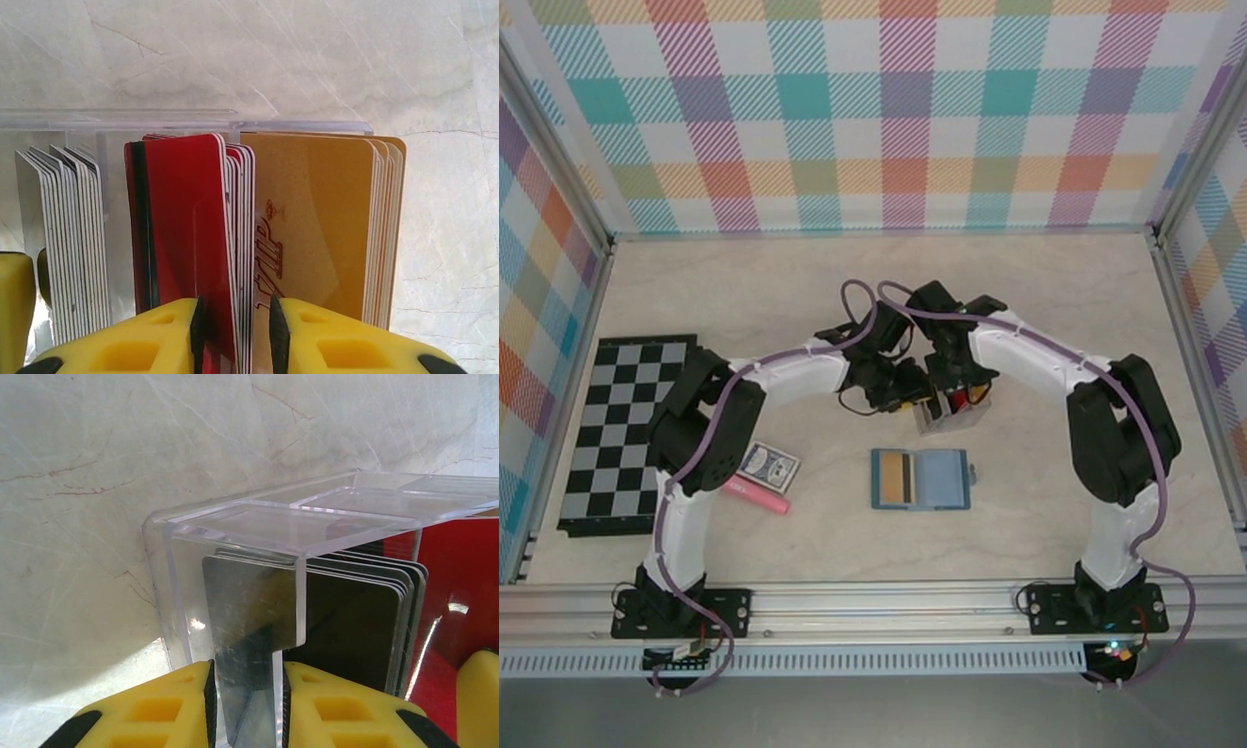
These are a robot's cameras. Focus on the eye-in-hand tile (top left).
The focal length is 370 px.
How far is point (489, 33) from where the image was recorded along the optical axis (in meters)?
0.167

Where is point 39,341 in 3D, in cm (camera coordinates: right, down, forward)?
(-8.5, 6.2, 14.5)

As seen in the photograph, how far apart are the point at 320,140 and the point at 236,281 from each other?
41 millimetres

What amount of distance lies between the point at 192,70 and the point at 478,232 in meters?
0.158

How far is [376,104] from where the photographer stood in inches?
6.34

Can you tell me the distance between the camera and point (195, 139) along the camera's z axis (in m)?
0.085

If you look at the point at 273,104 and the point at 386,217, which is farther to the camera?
the point at 273,104

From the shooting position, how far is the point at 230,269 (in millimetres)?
84

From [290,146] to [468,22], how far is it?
12.1 centimetres

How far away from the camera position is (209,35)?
139mm

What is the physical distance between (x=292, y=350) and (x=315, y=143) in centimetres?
5.1

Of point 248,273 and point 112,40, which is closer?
point 248,273

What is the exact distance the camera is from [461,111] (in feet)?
0.563

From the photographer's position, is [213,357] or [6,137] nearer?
[213,357]

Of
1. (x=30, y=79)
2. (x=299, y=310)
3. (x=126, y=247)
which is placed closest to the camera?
(x=299, y=310)

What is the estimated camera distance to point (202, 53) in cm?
13.9

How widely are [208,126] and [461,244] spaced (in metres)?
0.138

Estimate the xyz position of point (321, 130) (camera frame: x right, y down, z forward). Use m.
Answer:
(0.030, -0.024, 0.157)

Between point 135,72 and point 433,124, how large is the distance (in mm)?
131

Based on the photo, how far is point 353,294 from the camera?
9.5cm

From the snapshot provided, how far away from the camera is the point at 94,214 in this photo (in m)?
0.089

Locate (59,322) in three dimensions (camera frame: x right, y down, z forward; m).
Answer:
(-0.047, 0.033, 0.089)

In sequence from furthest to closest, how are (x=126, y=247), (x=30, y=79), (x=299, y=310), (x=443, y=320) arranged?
(x=443, y=320)
(x=126, y=247)
(x=30, y=79)
(x=299, y=310)
